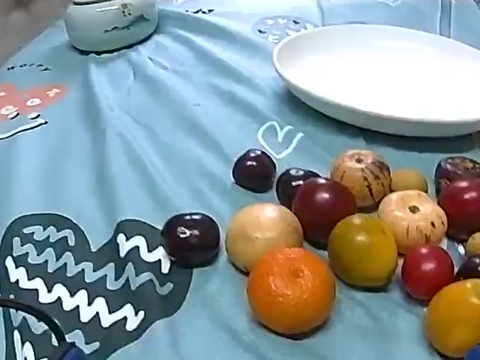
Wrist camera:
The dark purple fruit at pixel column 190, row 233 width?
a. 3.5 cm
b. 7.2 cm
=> a. 3.5 cm
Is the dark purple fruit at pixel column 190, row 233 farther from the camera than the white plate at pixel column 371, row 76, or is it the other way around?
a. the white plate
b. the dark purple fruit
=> a. the white plate
